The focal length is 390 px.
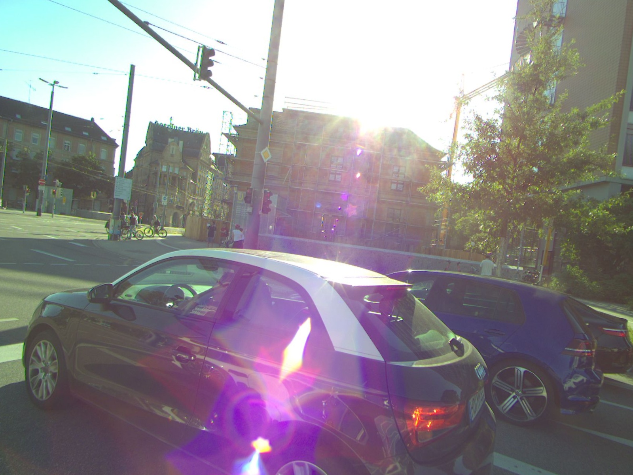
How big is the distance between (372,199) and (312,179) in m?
6.16

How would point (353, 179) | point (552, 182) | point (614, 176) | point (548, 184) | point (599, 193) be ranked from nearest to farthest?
1. point (614, 176)
2. point (548, 184)
3. point (552, 182)
4. point (599, 193)
5. point (353, 179)

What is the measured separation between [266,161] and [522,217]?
8.48 metres

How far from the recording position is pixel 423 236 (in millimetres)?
37902

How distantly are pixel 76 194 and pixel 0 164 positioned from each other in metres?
12.1

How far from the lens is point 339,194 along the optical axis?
3668cm

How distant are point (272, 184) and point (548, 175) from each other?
30.4 metres

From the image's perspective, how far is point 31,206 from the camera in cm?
6947

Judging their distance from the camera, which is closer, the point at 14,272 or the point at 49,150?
the point at 14,272

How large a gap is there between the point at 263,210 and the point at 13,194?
83728 millimetres

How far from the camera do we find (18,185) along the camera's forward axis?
7148 centimetres

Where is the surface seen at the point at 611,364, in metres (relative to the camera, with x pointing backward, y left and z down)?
(-5.72, -4.45, 1.84)

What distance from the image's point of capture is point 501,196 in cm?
898

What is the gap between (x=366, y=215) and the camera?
38027mm

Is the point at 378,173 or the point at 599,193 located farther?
the point at 378,173

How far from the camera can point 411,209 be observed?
3797 centimetres

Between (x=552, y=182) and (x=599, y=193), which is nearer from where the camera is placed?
(x=552, y=182)

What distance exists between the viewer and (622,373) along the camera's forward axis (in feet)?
18.7

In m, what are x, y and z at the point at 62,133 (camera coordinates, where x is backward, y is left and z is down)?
(-79.98, 50.73, -20.02)

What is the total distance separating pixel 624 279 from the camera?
865 inches

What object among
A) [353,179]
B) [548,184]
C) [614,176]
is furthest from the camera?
[353,179]

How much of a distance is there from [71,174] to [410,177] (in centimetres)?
6426

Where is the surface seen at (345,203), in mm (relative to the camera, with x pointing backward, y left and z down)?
(-37364, -2816, -3090)
